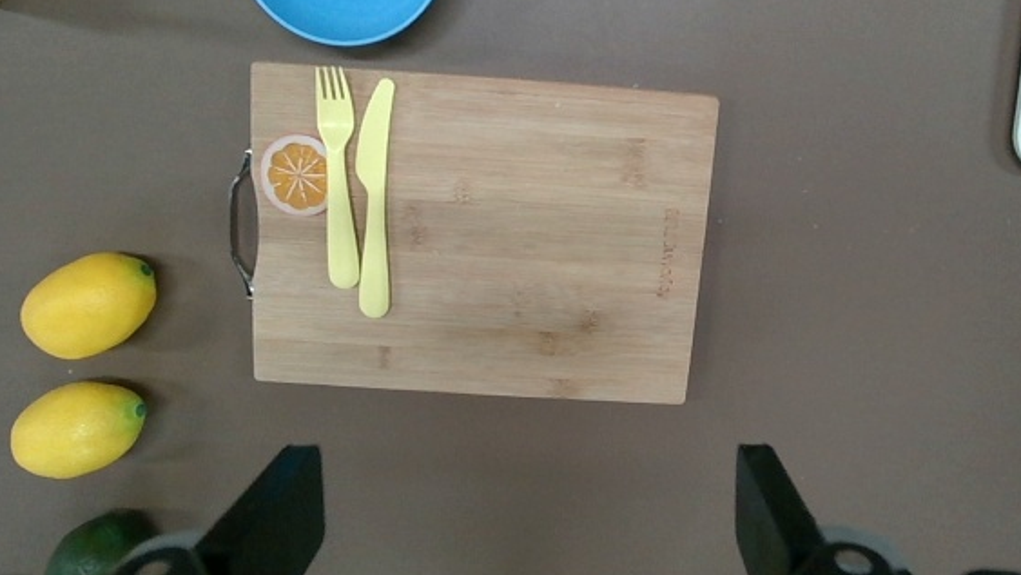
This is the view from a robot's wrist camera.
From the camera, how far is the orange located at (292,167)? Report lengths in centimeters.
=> Roughly 49.3 centimeters.
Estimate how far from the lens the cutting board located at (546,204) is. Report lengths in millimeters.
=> The depth is 510 millimeters.
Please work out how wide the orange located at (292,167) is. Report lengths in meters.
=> Close to 0.045 meters.
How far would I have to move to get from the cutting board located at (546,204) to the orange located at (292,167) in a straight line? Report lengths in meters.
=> Looks like 0.181 meters.
